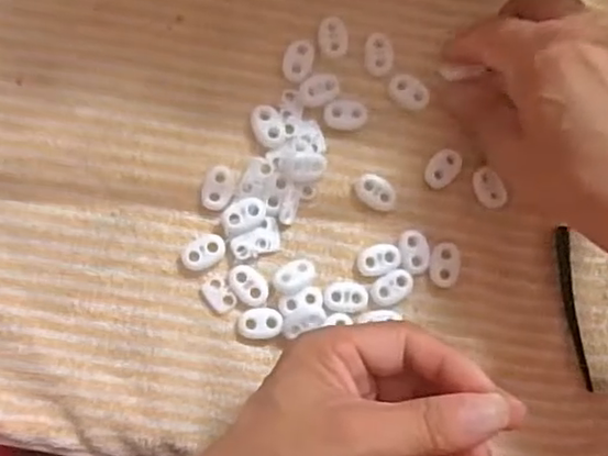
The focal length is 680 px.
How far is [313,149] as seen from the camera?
354 millimetres

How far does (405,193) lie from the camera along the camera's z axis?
14.23 inches

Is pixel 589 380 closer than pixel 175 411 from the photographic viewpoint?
No

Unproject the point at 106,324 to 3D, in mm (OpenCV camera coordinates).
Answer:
(-98, 48, 329)

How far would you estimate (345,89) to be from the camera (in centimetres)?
36.4

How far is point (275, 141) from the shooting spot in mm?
352

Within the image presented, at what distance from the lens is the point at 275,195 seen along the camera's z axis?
34.8cm

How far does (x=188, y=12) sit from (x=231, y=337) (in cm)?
17.1

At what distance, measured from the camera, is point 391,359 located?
28.8 cm

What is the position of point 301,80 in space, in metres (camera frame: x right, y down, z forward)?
(-0.002, -0.075, 0.361)

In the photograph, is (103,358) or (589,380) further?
(589,380)

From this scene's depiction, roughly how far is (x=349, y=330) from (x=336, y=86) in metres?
0.138

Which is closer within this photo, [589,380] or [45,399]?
[45,399]

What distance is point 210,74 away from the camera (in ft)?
1.180

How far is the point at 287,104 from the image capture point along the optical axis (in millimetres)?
360

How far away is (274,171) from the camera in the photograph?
35.1 cm

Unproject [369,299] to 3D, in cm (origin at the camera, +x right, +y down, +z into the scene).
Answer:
(3.3, 3.6, 34.8)

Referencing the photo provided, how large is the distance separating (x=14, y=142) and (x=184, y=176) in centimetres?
8.7

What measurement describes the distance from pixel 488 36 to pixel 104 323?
227 millimetres

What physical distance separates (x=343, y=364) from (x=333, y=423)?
0.035m
